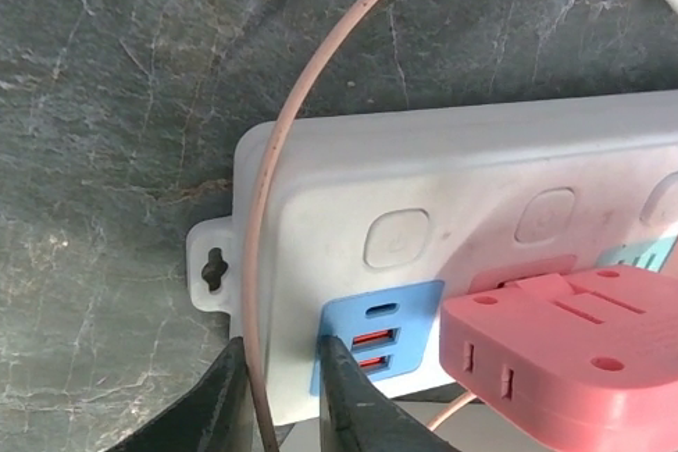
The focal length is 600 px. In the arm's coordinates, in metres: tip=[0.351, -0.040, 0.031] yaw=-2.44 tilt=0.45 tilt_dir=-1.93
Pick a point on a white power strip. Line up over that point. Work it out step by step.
White power strip: pixel (475, 195)
Where the gripper would land: (283, 348)
Gap right in the picture ≈ 0.045 m
Gap up in the picture ≈ 0.036 m
Picture right, in the arm's axes = (cos(yaw), sin(yaw)) = (cos(-2.44), sin(-2.44)) = (-0.764, -0.645)
Picture up, in the arm's axes = (-sin(yaw), cos(yaw)) = (0.645, -0.764)
Move = gap right · picture right + gap up · picture up = 0.045 · (-0.764, -0.645) + 0.036 · (0.645, -0.764) = (-0.011, -0.057) m
Goal = tip + move = (0.351, -0.040) + (-0.011, -0.057) = (0.340, -0.097) m
Length of the move = √((-0.011)² + (-0.057)²) = 0.058 m
Already lined up (within 0.02 m)? 0.058 ≥ 0.02, so no
